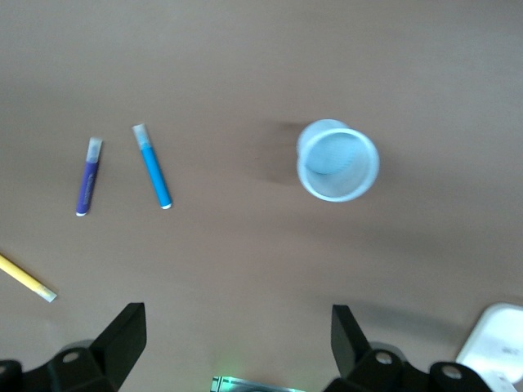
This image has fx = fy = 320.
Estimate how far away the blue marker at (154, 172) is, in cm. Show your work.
True size ≈ 13.2 cm
Edge pixels: (138, 125), (167, 208)
Apparent size = √((167 − 138)² + (208 − 125)²) = 88 px
Distance = focal length × true size / apparent size = 320 × 13.2 / 88 = 48.0 cm
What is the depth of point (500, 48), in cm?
40.4
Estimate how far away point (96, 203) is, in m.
0.509
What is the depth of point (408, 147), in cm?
45.5
